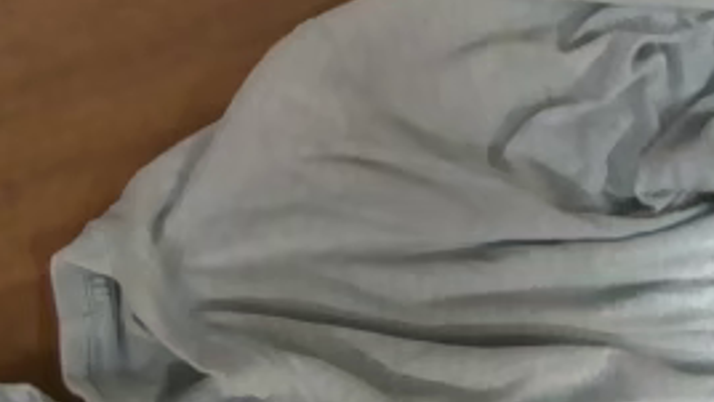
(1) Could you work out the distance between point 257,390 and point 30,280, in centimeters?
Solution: That's roughly 9.5 cm.
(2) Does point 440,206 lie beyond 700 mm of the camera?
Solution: No
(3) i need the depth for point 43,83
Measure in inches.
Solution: Around 13.4 in.
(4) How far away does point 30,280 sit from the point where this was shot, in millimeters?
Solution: Maybe 321 mm.
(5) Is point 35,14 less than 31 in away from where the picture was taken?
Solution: Yes
